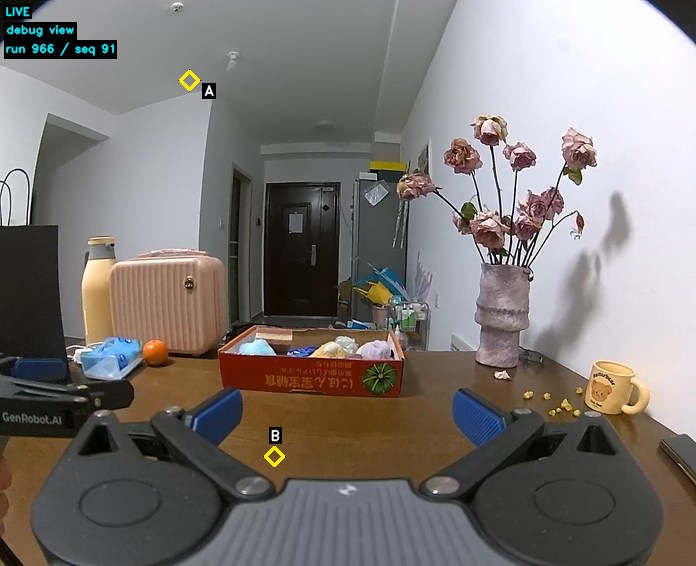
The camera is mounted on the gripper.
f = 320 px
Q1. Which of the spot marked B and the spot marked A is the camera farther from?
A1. The spot marked A

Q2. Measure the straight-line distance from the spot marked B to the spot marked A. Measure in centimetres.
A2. About 336.8 centimetres

